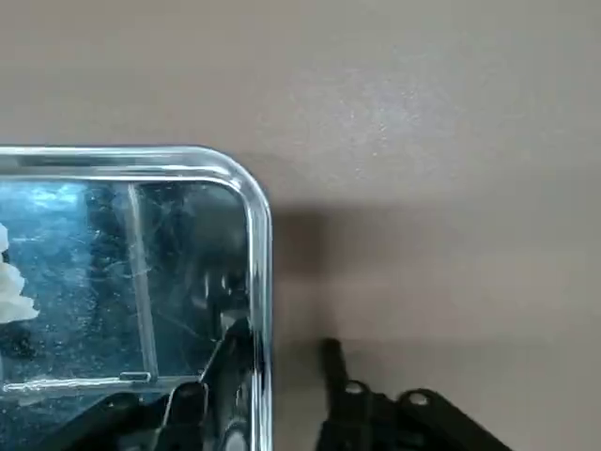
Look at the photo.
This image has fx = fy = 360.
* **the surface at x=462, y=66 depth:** 13.6 centimetres
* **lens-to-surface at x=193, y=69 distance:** 14.1 centimetres
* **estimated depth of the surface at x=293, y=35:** 13.8 centimetres
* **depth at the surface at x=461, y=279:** 14.5 centimetres
